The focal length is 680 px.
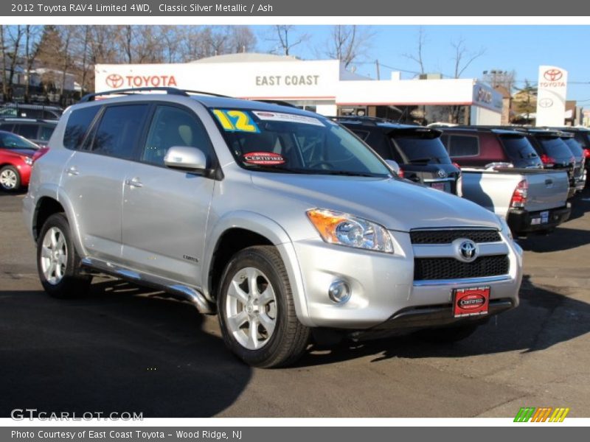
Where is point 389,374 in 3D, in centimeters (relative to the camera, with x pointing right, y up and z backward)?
(67, -109, -486)

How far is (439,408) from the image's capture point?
425 cm

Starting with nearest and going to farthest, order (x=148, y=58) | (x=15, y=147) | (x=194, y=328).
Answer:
(x=194, y=328) → (x=15, y=147) → (x=148, y=58)

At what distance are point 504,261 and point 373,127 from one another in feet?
15.6

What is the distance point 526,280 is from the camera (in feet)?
28.3

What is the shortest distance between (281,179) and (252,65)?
99.7 ft

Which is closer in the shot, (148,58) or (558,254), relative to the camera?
(558,254)

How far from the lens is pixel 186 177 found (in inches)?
209

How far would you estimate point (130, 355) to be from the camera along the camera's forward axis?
498 cm

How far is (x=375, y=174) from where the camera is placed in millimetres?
5684

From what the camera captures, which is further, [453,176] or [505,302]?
[453,176]

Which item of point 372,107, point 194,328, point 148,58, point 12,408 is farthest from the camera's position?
point 148,58

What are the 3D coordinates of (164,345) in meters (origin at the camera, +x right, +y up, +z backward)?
(-1.01, -0.96, -5.28)

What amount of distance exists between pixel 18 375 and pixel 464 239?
3.08 m

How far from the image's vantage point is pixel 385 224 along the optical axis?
4.34m

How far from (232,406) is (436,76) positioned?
3586 cm

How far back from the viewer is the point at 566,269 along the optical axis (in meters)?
9.48

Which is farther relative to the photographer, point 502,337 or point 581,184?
point 581,184

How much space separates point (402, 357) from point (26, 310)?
11.0ft

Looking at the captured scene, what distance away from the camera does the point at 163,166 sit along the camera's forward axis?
5555mm

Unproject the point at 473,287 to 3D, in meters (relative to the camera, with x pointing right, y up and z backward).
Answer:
(1.18, -0.44, -4.54)

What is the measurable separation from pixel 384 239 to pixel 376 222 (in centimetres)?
13

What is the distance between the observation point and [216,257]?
4.98m
